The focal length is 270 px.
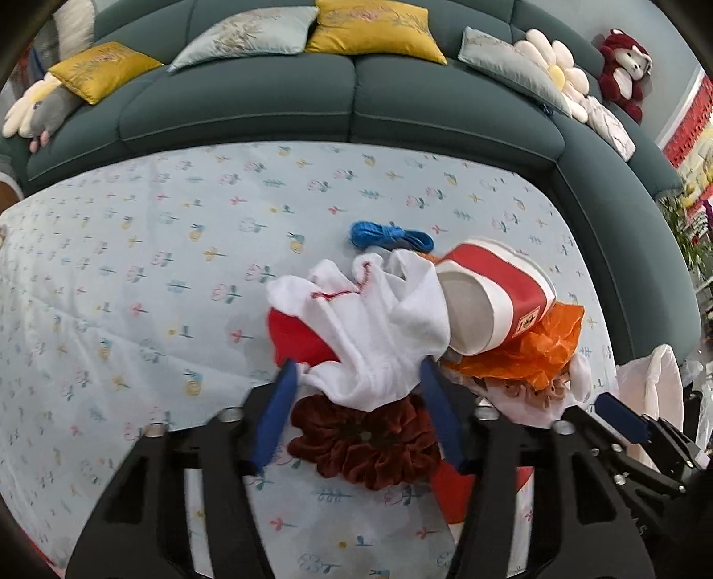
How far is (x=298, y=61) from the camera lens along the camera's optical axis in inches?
20.78

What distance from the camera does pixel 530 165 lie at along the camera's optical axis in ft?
2.279

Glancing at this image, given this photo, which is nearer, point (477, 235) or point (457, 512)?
point (457, 512)

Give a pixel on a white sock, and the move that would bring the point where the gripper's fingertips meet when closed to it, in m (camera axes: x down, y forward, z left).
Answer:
[369,329], offset (-0.016, -0.001, -0.006)

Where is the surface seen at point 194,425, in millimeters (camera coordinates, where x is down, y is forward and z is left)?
(91, 145, 110)

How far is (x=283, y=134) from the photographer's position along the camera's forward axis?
0.606m

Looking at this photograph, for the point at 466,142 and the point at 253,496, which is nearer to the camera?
the point at 253,496

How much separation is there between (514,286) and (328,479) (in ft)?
0.533

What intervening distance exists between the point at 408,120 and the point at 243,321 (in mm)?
638

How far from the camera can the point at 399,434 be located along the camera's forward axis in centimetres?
13.8

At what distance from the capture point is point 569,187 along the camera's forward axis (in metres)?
0.611

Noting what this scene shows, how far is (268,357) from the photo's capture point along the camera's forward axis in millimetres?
176

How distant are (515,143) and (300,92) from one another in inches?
24.03

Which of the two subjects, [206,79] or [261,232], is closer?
[261,232]

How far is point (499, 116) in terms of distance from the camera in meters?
0.580

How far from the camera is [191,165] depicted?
253 mm

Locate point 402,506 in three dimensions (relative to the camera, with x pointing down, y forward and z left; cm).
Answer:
(14.3, 13.9, -3.0)

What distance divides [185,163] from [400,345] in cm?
31.4
